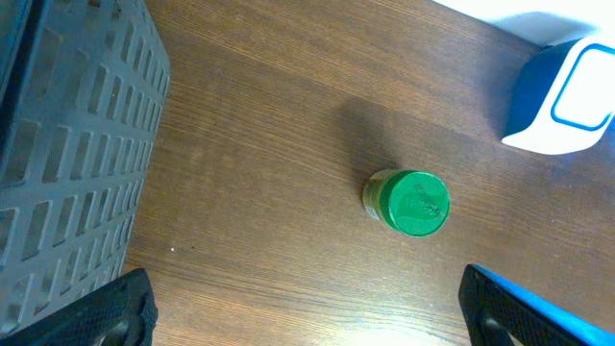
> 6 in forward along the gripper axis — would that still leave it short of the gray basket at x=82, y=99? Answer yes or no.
No
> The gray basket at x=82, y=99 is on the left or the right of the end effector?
Relative to the gripper, the gray basket at x=82, y=99 is on the left.
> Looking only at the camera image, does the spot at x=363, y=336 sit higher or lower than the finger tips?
The spot at x=363, y=336 is lower in the camera image.
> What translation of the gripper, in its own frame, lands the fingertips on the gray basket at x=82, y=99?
Using the gripper's own axes, the move from the fingertips to the gray basket at x=82, y=99 is 4.6 in left, 1.4 in up and 3.5 in forward.
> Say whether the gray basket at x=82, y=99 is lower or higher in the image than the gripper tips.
In the image, the gray basket at x=82, y=99 appears higher than the gripper tips.
